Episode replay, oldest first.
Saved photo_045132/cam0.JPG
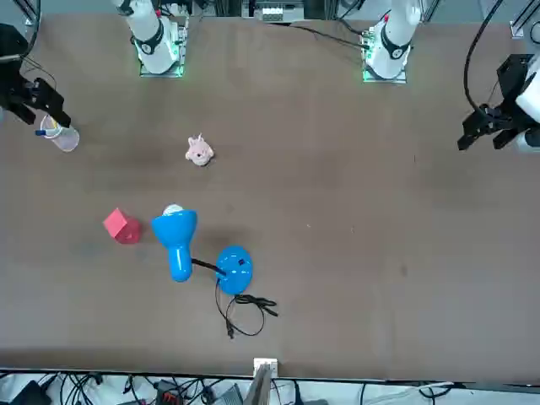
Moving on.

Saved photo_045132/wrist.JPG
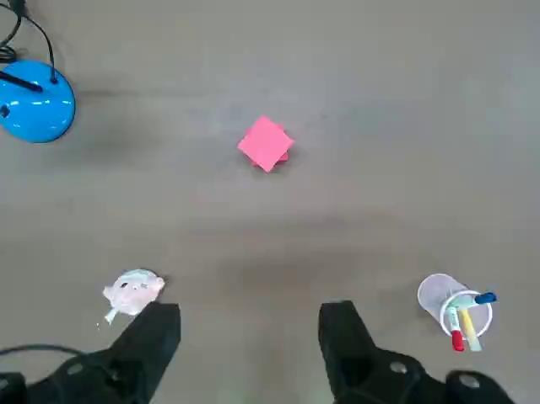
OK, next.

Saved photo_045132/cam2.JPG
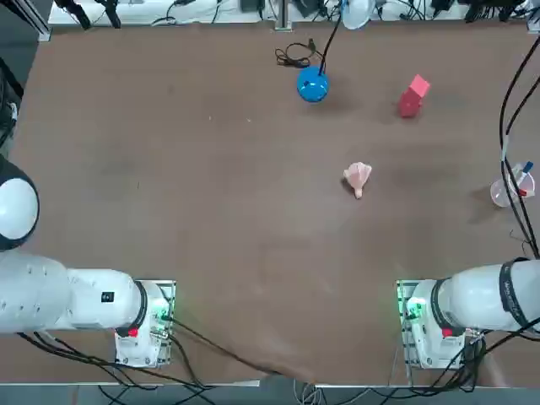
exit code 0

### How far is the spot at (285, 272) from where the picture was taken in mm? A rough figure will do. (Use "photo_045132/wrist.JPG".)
631 mm, roughly.

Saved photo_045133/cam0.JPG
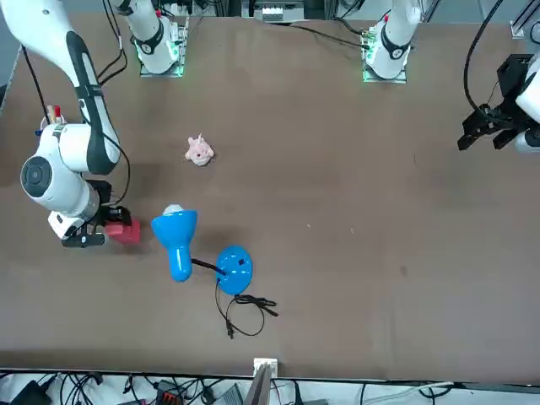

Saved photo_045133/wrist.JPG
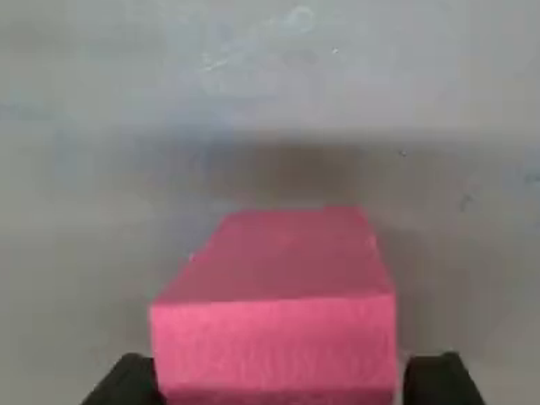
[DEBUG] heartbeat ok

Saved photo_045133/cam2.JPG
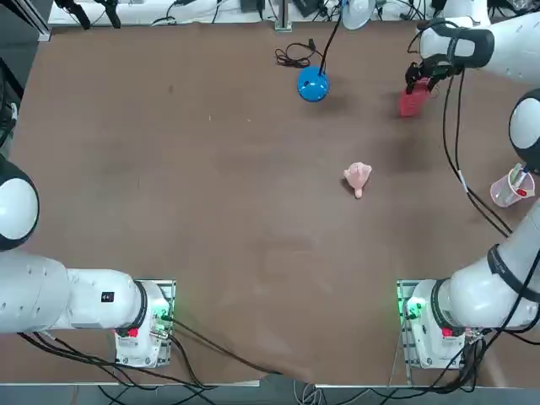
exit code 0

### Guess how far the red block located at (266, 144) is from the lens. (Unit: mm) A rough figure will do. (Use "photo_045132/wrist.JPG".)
The depth is 478 mm.

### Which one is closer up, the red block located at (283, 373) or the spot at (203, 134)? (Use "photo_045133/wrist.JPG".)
Should be the red block located at (283, 373).

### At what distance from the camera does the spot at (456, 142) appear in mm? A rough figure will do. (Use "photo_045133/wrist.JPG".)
Its depth is about 237 mm.

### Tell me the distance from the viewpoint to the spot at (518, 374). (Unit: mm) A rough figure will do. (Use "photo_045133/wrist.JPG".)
Around 255 mm.

